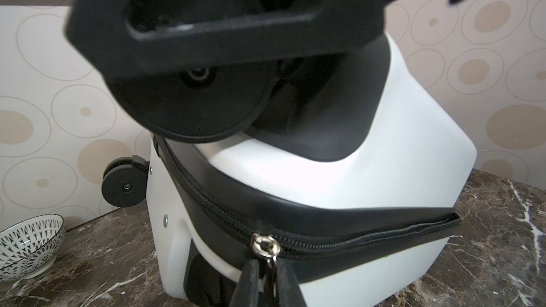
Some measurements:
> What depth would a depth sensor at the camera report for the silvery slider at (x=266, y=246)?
Close to 0.096 m.
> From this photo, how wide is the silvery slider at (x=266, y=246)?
About 0.013 m.
